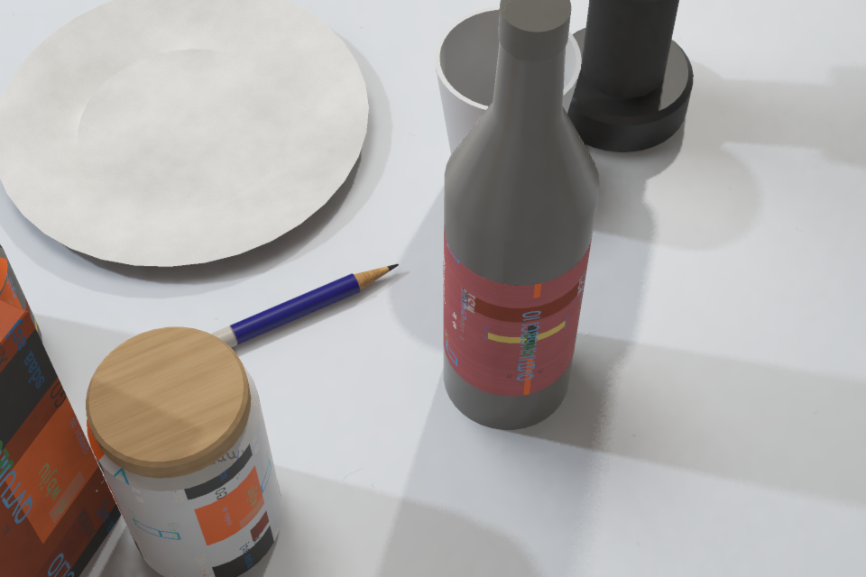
distance from the plate at 180,128 to the marker at 299,306? Reply in plain English. approx 0.176 m
Checking: how far is the jar at 185,453 from my camera right now? Reply in plain English. 0.622 m.
Given the marker at 299,306 and the bottle at 518,232, return the one closer to the camera. Reply in plain English. It looks like the bottle is nearer.
Report the depth value at the plate at 180,128. Reply in plain English. It's about 0.916 m away.
Distance of the jar at 185,453 relative to the bottle at 518,232? Reply in plain English. My estimate is 0.186 m.
depth of the point at 316,137
Reply in plain English. The camera is 0.903 m from the point at 316,137.
In this picture, how far from the camera is the point at 4,99? Reply in plain English. Somewhere near 0.916 m.
